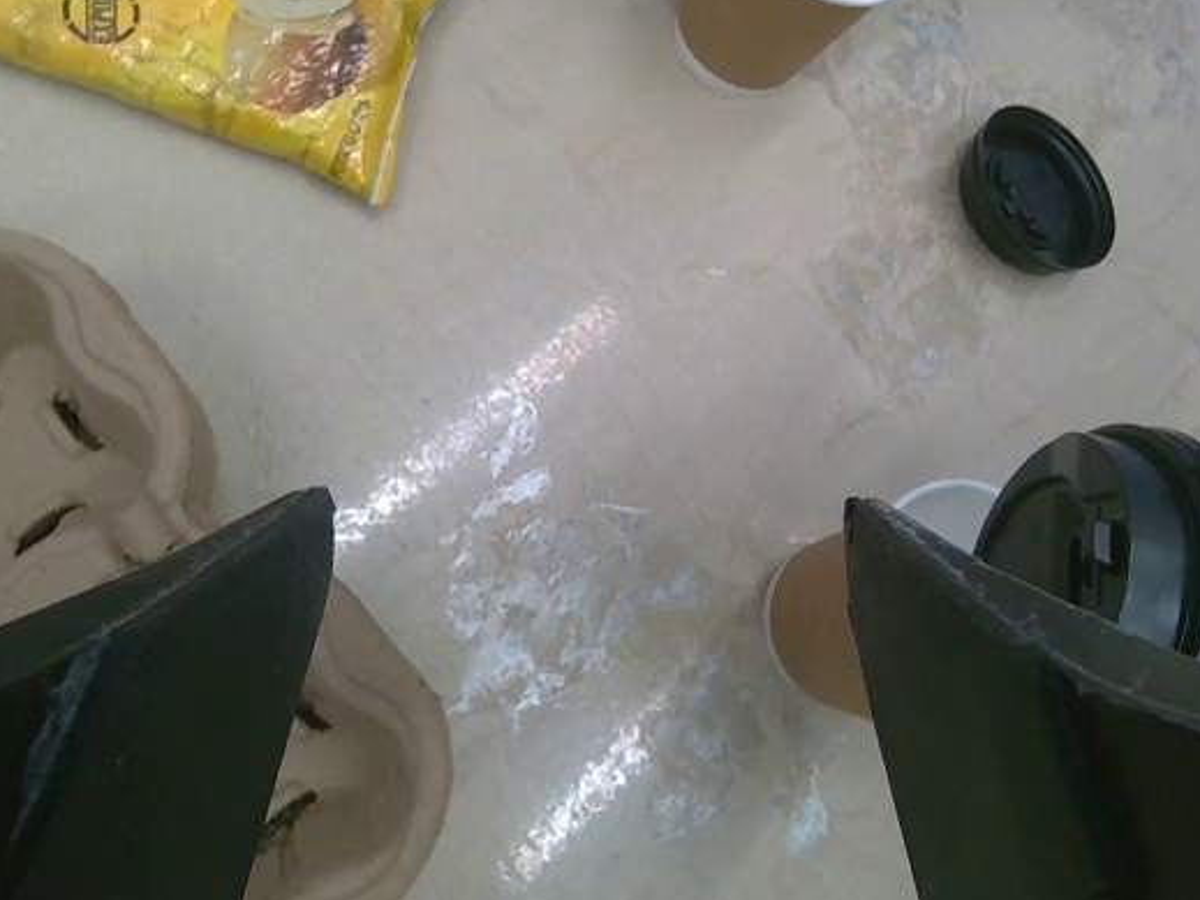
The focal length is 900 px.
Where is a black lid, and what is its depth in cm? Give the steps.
Pixel: (1032, 190)
Edge pixels: (976, 136), (1101, 260)
Span in the image = √((1101 − 976)² + (260 − 136)²) = 176 px
Actual span ≈ 8.9 cm
Depth = focal length × actual span / span in the image = 900 × 8.9 / 176 = 45.5 cm
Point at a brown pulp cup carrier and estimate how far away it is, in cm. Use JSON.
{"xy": [47, 450], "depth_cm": 26.4}
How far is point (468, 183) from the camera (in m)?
0.373
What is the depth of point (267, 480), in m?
0.318
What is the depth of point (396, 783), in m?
0.235
